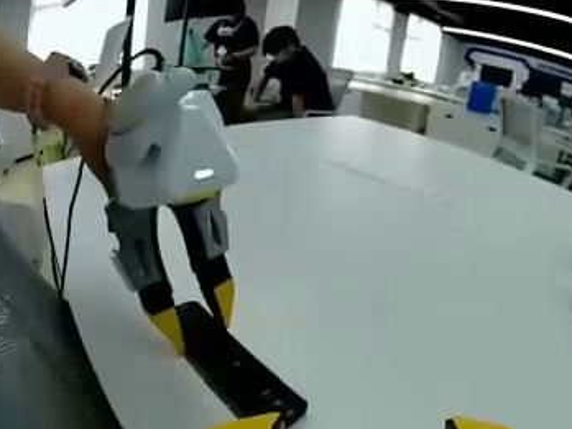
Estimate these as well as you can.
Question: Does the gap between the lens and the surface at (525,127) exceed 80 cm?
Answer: yes

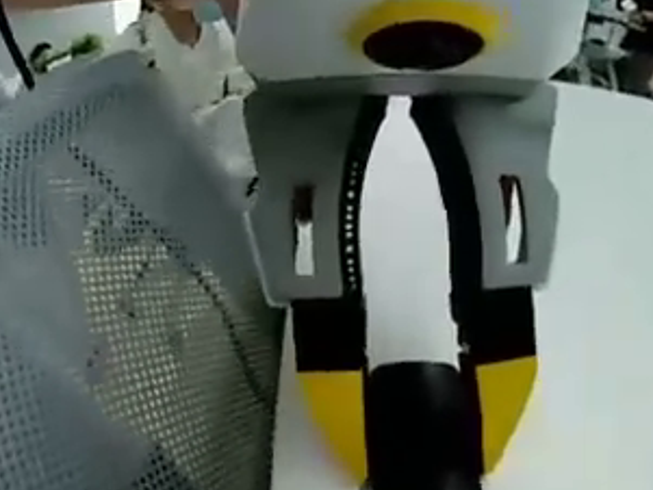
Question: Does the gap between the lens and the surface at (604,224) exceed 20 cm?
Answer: yes

